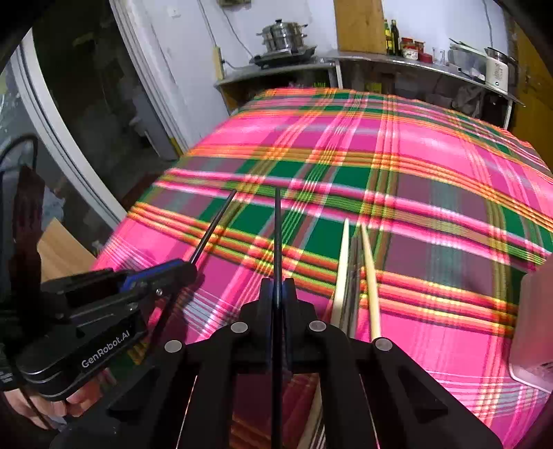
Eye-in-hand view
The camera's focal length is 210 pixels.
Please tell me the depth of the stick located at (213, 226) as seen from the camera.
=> ~194mm
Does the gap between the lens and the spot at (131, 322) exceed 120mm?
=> no
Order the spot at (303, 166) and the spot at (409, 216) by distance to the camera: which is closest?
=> the spot at (409, 216)
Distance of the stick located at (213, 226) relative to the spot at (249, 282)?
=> ~67mm
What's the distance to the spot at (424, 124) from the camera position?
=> ~244mm
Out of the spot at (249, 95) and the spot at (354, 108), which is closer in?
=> the spot at (354, 108)
